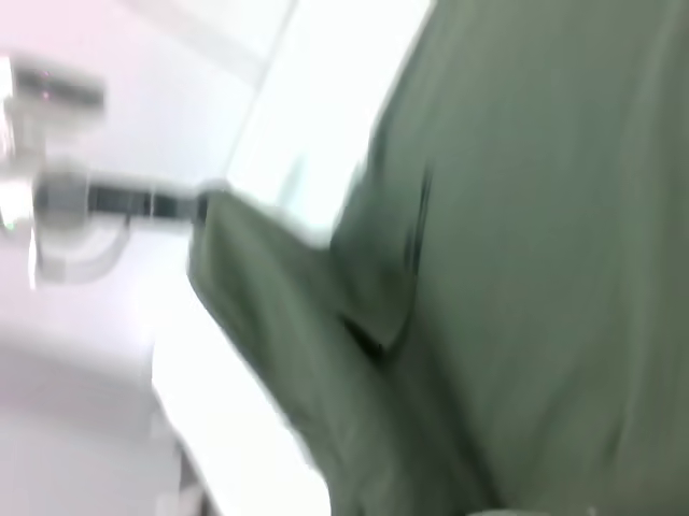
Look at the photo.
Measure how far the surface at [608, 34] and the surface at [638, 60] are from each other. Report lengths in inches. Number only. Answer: 1.5
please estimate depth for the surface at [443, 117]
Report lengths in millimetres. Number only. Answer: 518
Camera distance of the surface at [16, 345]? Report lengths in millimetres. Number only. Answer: 871
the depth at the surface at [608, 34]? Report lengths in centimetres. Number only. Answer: 41.1
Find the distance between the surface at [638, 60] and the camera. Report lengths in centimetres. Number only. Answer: 38.4
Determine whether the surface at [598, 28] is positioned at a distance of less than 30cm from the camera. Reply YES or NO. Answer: NO
